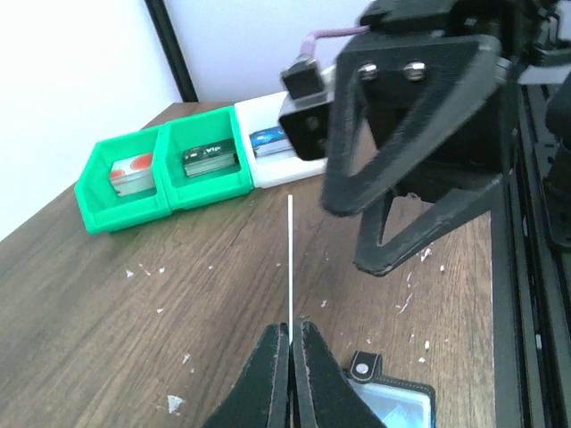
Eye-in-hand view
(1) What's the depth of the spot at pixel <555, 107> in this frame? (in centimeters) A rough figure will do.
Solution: Roughly 34 centimeters.
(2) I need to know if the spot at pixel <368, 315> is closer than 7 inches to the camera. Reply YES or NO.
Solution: NO.
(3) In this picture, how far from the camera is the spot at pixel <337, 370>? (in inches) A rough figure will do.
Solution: Roughly 3 inches.
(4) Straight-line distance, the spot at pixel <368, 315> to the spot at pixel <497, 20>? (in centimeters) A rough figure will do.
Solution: Roughly 27 centimeters.
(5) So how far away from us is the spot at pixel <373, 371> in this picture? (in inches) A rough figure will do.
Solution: Roughly 11 inches.
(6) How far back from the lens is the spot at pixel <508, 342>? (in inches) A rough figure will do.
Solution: Roughly 12 inches.
